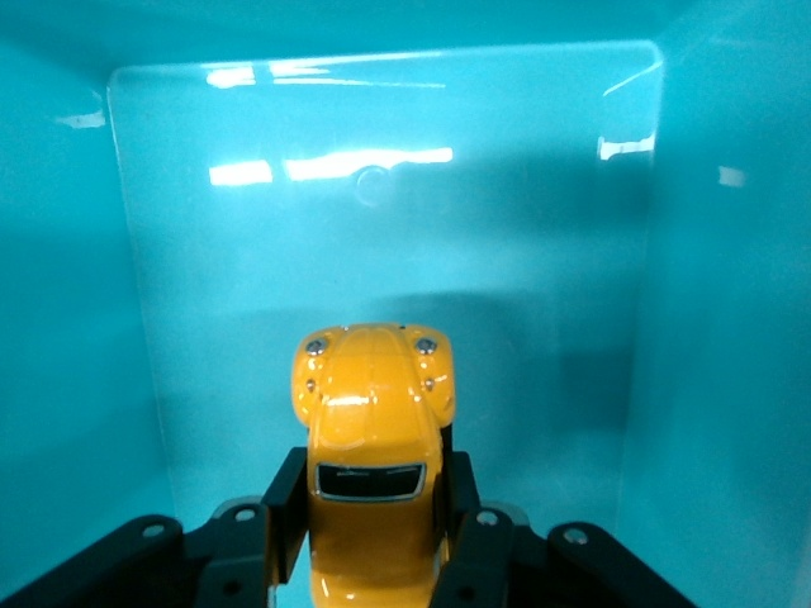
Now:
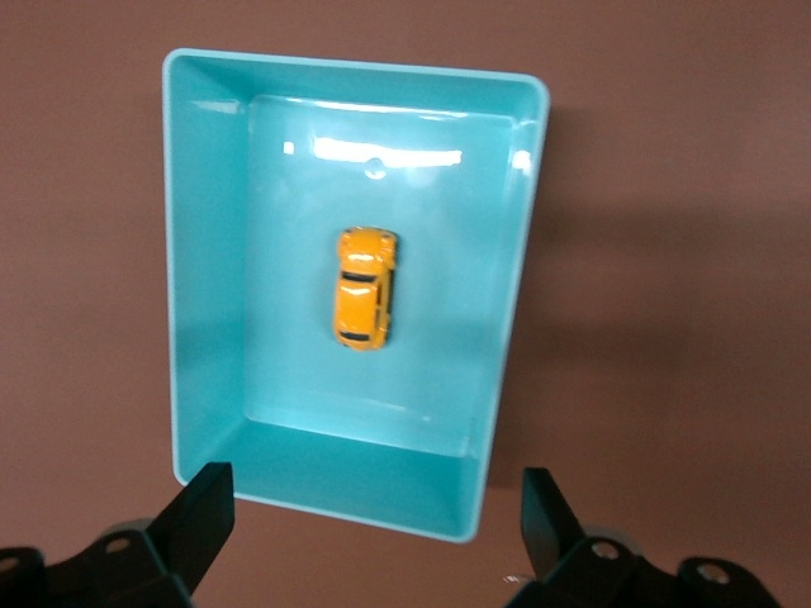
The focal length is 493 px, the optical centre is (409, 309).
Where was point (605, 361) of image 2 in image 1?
out of view
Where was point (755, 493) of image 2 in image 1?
out of view
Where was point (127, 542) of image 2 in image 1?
on the gripper
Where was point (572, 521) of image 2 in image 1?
on the gripper
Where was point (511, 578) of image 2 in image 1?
out of view
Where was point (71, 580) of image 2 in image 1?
on the gripper
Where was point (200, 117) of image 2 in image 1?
out of view
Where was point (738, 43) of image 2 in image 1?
out of view
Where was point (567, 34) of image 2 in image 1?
out of view
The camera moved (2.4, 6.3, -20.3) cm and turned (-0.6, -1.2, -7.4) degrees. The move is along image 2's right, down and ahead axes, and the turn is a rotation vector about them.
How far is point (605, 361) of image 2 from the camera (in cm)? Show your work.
Same point in image 1: out of view, so can't triangulate
Depth by eye: about 41.7 cm
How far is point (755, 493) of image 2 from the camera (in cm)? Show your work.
Same point in image 1: out of view, so can't triangulate
Depth by eye: about 42.5 cm
